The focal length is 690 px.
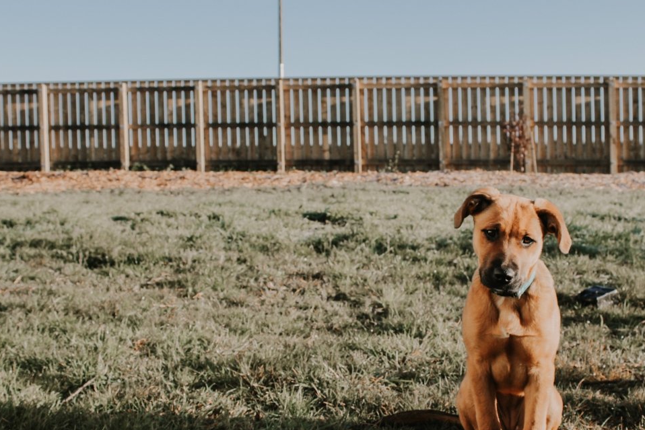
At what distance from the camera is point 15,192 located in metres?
10.7

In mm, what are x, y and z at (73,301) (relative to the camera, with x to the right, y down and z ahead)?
(-1566, 549, 4431)

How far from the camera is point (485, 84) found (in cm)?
1387

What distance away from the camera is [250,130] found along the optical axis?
14.4 metres

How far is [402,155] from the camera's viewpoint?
554 inches

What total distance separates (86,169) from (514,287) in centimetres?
1360

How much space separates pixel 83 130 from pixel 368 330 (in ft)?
39.9

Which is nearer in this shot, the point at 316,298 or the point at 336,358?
the point at 336,358

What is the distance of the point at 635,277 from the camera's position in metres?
4.85

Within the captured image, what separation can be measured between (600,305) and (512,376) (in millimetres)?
2271

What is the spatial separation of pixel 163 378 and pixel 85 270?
217 centimetres

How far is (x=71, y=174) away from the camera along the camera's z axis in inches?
519

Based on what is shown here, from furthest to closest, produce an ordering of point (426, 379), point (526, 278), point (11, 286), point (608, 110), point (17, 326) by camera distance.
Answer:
1. point (608, 110)
2. point (11, 286)
3. point (17, 326)
4. point (426, 379)
5. point (526, 278)

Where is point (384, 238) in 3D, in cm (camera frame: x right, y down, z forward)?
(53, 20, 586)

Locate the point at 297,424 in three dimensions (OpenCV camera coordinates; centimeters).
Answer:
(-10, 85, 280)

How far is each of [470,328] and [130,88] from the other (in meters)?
13.3

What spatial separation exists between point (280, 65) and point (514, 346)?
18.8 meters

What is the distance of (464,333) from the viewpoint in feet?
8.00

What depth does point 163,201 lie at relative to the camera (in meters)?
8.70

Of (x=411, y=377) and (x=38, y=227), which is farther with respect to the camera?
(x=38, y=227)

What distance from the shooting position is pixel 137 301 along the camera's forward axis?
448cm

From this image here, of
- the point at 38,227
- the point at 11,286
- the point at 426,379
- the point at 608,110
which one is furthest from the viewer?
the point at 608,110

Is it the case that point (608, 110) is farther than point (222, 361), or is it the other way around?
point (608, 110)
